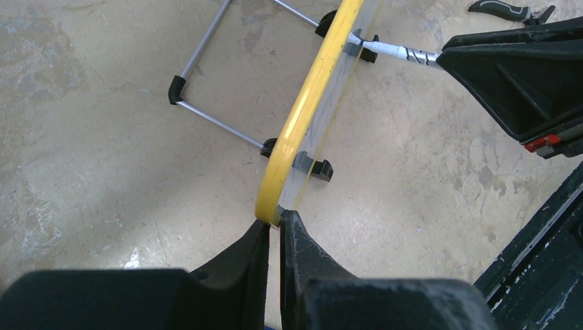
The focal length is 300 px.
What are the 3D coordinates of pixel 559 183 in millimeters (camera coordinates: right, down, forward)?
(364, 23, 403)

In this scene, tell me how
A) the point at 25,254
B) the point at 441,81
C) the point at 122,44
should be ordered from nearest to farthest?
1. the point at 25,254
2. the point at 122,44
3. the point at 441,81

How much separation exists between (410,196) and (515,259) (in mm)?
170

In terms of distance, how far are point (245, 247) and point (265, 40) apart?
264mm

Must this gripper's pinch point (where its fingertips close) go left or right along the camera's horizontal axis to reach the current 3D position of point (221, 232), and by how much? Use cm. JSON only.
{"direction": "left", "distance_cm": 6.1}

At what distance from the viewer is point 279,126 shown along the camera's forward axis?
30.0 centimetres

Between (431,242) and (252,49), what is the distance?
11.38 inches

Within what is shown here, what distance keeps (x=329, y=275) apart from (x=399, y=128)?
0.979ft

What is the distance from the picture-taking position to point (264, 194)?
11.4 centimetres

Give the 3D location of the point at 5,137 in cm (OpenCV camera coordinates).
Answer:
(-23.4, -2.4, 23.6)

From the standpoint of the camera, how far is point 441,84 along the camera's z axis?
36.5 centimetres

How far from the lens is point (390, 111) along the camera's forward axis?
340 millimetres

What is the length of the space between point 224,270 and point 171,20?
0.934ft

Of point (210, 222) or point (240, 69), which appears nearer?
point (210, 222)

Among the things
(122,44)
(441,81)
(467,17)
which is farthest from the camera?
(467,17)

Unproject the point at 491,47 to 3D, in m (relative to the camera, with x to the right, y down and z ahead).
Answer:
(0.124, -0.076, 0.186)

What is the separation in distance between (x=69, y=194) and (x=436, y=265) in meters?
0.372

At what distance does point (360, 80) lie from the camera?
334 millimetres

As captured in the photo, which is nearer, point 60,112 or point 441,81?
point 60,112

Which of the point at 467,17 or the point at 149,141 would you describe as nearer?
the point at 149,141

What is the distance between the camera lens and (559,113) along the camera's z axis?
0.178 m

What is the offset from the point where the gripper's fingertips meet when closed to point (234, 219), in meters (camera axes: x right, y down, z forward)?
(-0.050, 0.025, 0.129)

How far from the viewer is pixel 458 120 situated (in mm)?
366

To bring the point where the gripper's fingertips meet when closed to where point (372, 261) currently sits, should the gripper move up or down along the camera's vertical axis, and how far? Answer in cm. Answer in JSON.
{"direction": "down", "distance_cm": 7.5}

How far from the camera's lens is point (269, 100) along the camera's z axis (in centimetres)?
30.0

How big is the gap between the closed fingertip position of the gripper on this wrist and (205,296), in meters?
0.107

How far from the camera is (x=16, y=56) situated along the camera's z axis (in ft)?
0.801
